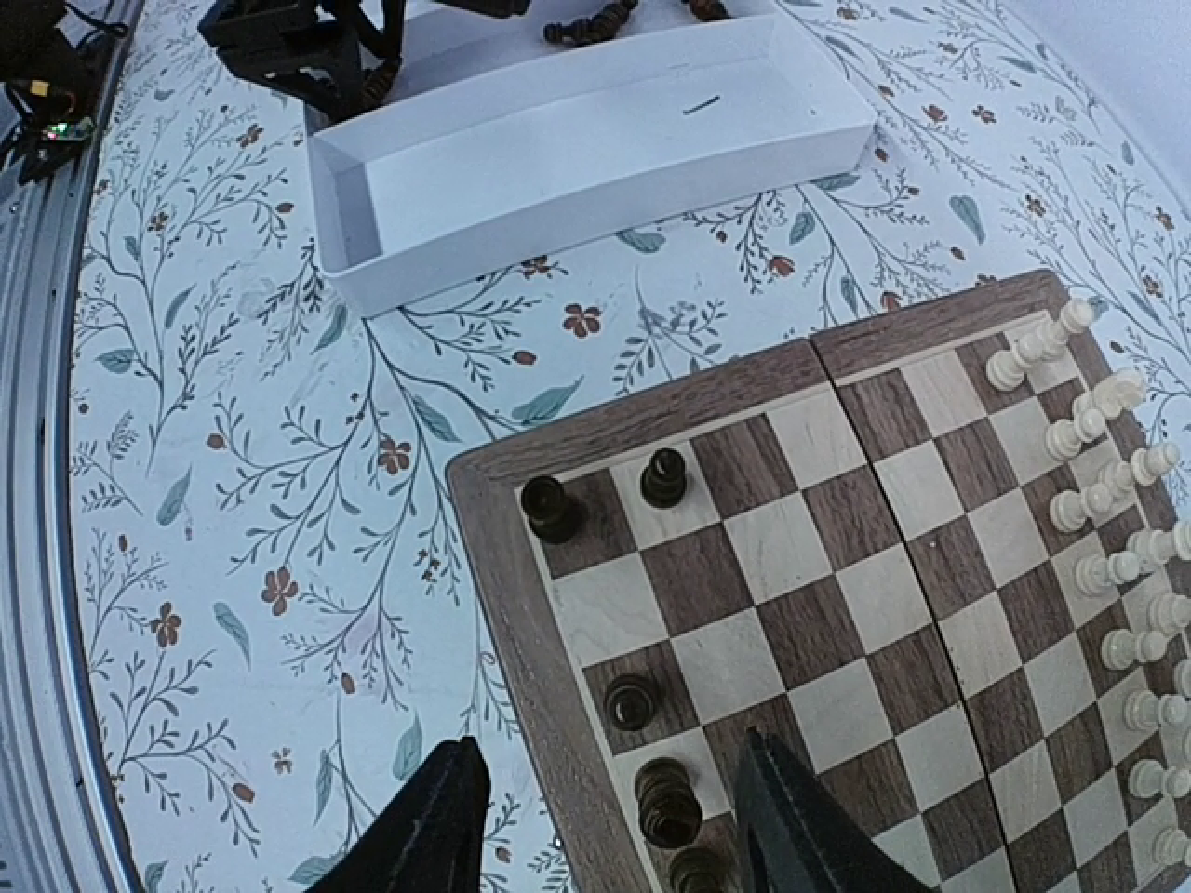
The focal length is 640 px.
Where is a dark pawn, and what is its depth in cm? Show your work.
Pixel: (551, 512)
Endpoints: (530, 526), (567, 495)
Apparent size = √((567 − 530)² + (526 − 495)²) = 48 px
Physical size ≈ 1.4 cm
Distance = focal length × physical size / apparent size = 640 × 1.4 / 48 = 18.7 cm
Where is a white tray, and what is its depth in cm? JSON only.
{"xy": [514, 147], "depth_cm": 29.8}
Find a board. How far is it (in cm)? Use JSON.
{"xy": [853, 590], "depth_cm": 19.8}
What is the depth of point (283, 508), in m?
0.241
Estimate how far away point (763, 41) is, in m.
0.305
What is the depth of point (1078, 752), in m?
0.171
